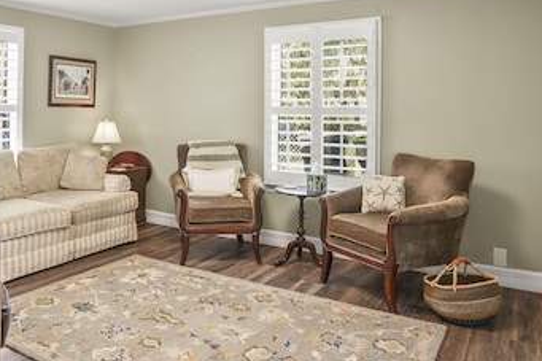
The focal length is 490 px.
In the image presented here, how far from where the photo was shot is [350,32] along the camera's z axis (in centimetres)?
447

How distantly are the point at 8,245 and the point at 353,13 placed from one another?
137 inches

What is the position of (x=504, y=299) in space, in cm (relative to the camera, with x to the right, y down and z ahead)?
(161, 82, 396)

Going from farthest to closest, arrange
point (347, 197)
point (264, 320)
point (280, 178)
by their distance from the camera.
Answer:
point (280, 178)
point (347, 197)
point (264, 320)

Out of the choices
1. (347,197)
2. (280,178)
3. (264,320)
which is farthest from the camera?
(280,178)

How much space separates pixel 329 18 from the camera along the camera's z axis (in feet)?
14.9

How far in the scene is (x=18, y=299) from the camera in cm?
325

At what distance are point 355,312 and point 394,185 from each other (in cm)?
112

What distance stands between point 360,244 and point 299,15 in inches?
88.7

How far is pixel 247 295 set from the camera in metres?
3.63

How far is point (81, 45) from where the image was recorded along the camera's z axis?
5.17m

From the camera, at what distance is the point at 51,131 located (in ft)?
16.3

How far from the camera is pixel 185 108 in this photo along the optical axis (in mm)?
5298

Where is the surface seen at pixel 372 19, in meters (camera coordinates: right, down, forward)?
(0.87, -1.41, 4.37)

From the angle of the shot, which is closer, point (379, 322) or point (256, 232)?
point (379, 322)

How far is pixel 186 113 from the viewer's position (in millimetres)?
5300

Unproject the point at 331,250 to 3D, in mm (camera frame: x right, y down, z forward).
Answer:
(429, 511, 3937)

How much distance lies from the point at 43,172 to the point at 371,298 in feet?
10.2

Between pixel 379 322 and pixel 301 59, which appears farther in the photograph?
pixel 301 59

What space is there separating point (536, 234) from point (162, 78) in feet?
12.2

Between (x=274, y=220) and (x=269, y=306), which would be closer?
(x=269, y=306)

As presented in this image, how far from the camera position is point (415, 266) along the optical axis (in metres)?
3.59

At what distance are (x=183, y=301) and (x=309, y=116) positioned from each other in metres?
2.15
